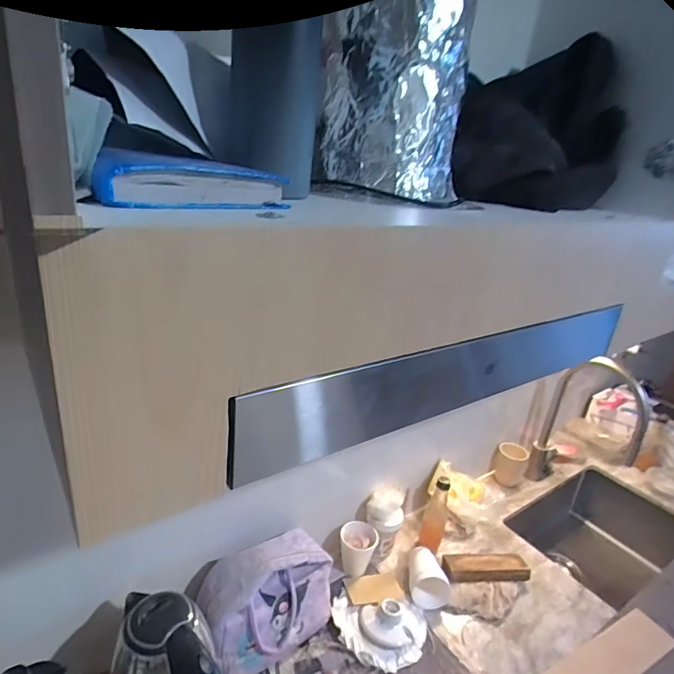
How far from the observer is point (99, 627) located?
687 millimetres

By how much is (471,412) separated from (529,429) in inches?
9.18

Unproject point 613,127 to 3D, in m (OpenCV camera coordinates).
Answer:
(0.372, -0.282, 0.626)

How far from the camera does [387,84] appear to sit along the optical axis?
0.463 metres

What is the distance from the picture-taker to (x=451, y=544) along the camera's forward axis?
1.063 metres

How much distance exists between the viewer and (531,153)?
0.549m

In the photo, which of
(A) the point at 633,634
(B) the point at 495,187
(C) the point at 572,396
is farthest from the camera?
(C) the point at 572,396

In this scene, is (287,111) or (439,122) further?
(439,122)

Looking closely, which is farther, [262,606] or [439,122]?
[262,606]

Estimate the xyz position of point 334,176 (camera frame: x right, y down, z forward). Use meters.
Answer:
(-0.003, -0.178, 0.518)

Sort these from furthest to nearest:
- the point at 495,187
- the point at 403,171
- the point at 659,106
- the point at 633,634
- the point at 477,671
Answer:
1. the point at 633,634
2. the point at 477,671
3. the point at 659,106
4. the point at 495,187
5. the point at 403,171

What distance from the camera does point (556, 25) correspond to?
736mm

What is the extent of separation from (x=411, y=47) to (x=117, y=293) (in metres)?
0.375

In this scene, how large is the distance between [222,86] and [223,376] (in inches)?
10.89

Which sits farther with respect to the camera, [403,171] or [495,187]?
[495,187]

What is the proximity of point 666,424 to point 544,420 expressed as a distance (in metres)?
0.333

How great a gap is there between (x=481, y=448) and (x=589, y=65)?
0.969 m

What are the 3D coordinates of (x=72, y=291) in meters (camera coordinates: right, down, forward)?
(-0.131, -0.022, 0.230)

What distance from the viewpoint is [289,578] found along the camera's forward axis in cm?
80.8

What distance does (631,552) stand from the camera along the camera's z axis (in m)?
1.336

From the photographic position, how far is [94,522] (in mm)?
279

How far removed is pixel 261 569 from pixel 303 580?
106 mm

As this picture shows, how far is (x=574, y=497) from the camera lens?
1.450 m
